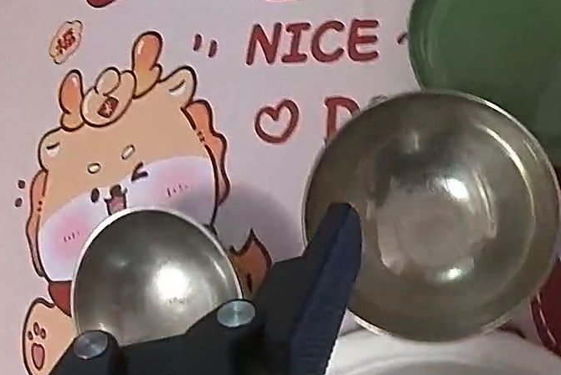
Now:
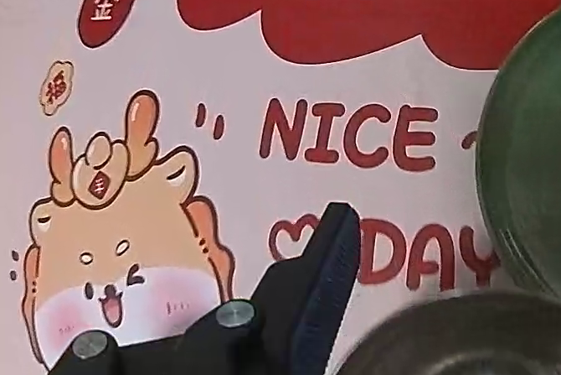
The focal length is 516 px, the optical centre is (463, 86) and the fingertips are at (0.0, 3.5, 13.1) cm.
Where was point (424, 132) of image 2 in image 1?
[369, 35]
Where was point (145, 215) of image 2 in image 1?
[149, 122]
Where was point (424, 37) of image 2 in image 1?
out of view
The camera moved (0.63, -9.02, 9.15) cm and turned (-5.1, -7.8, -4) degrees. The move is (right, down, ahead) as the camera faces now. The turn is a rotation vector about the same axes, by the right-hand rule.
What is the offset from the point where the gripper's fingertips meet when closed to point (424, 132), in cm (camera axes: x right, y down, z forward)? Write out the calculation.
Same point in image 1: (369, 35)
Lens distortion: small
With the camera's turn undone = (369, 35) rotated by (5.1, 7.8, 4) degrees = (445, -15)
Parallax in y = -15 - 132 = -147 px
Pixels from centre = -15 - 86 = -101 px
Depth = (focal length × move down - pixels from centre × move ahead) / parallax = (516 × (-9.02) - (-101) × 9.15) / (-147) = (-4654.32 - (-924.15)) / (-147) = -3730.17 / (-147) = 25.4 cm
Right of the camera = (x - centre x) × depth / focal length = (424 - 463) × 25.4 / 516 = -1.9 cm
Down from the camera = (y - centre y) × depth / focal length = (132 - 86) × 25.4 / 516 = 2.3 cm
From the fingertips = (right, down, depth) - fingertips = (-1.9, 2.3, 25.4) - (0.0, 3.5, 13.1) = (-1.9, -1.2, 12.3) cm
Would the fingertips close on that exact spot? no
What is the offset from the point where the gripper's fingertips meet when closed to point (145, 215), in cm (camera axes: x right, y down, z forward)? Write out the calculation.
Same point in image 1: (149, 122)
Lens distortion: too large to triangulate
Depth ≈ 24.3 cm
Right of the camera ≈ -17.9 cm
Down from the camera ≈ 7.2 cm
From the fingertips = (right, down, depth) - fingertips = (-17.9, 7.2, 24.3) - (0.0, 3.5, 13.1) = (-17.9, 3.7, 11.2) cm
Would the fingertips close on that exact spot? no
